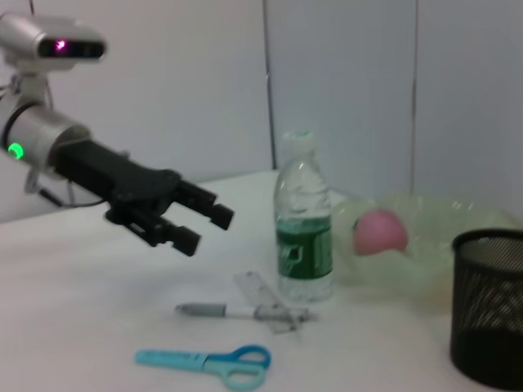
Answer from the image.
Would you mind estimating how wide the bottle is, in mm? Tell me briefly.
To fit around the bottle, the fingers should spread 57 mm.
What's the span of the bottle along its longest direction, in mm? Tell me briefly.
In the real world, the longest dimension of the bottle is about 178 mm.
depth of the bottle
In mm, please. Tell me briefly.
The z-distance from the camera to the bottle is 492 mm.
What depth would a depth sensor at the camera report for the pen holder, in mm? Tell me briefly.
The pen holder appears at a camera distance of 371 mm.
